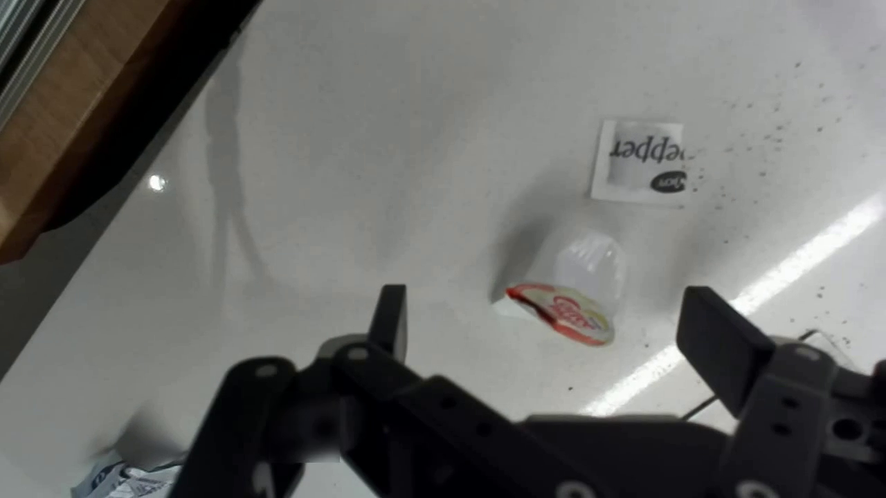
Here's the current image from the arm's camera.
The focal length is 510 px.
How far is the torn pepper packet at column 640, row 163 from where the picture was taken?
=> Roughly 162 mm
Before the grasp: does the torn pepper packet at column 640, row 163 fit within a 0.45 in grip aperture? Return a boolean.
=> False
